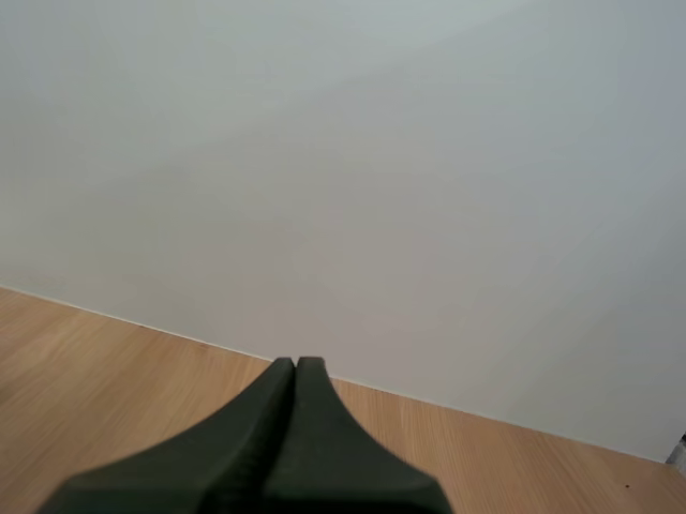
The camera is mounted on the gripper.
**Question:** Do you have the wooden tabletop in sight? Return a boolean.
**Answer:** true

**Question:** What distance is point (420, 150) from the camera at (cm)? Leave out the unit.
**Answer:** 36.4

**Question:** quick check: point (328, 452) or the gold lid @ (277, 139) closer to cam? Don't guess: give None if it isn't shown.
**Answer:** None

